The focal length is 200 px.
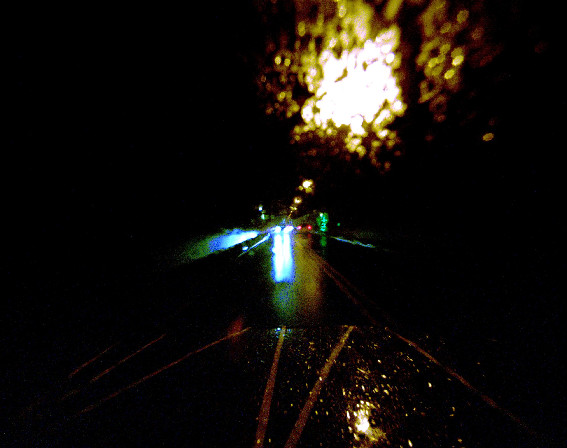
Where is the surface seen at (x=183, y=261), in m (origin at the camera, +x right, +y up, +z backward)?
(-3.56, -1.25, -6.99)

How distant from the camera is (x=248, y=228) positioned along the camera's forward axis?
20582 millimetres

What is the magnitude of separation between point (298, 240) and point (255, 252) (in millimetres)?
8735

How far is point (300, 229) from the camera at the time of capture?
32510mm

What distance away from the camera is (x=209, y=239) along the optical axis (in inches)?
382

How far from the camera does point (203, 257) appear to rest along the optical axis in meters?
8.70

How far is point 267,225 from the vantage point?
42638 mm

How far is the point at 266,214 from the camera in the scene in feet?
130

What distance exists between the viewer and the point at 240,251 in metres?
11.8

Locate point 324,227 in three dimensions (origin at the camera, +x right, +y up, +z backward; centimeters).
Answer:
(685, -17, -3435)

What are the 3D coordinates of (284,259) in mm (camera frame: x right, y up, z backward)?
(2, -1606, -9623)

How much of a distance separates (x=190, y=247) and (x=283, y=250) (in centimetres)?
651

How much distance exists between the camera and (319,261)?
9.07m

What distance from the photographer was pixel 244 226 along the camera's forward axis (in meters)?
18.2
